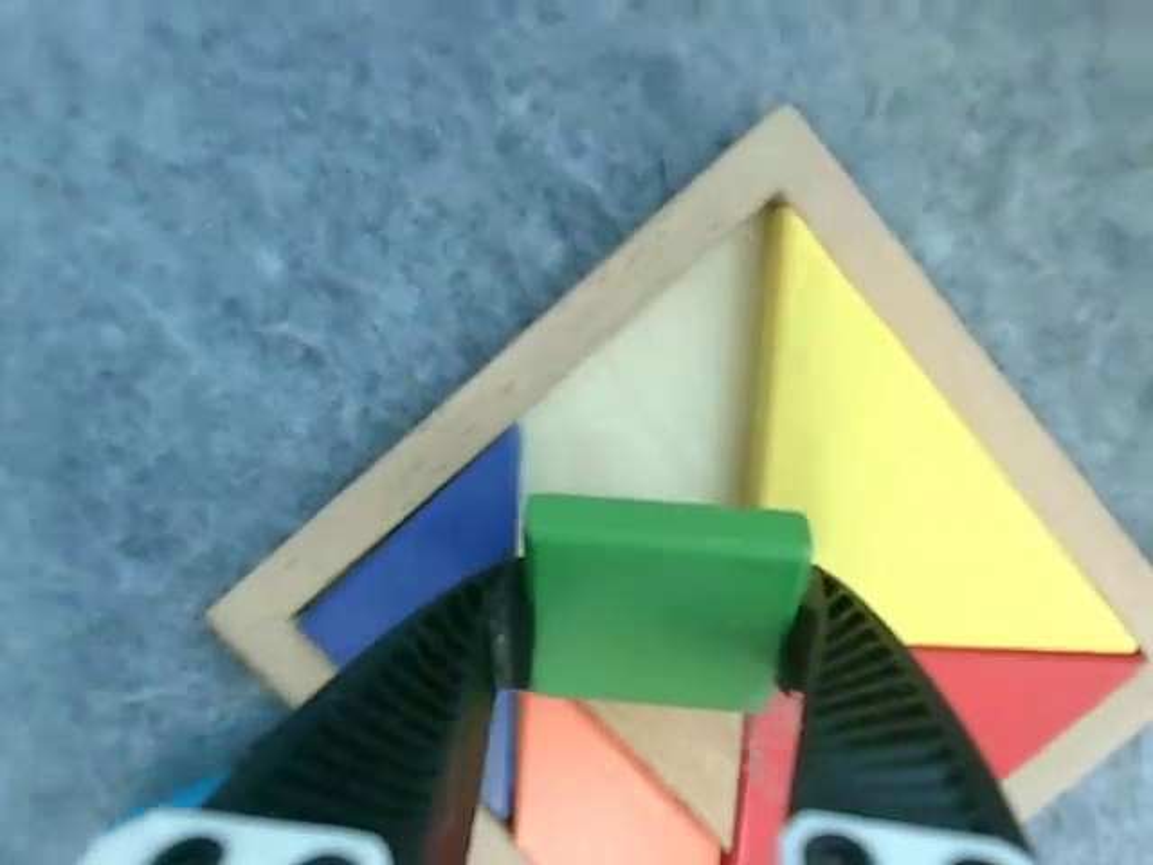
Work out which of the green square at (667,602) and the yellow triangle at (914,512) is closer to the camera. Tell me briefly.
Answer:
The green square, it seems.
Tell me how wide the green square at (667,602) is. Measure in millimetres. Roughly is fine. Answer in a sentence.
Answer:
It measures about 35 mm.
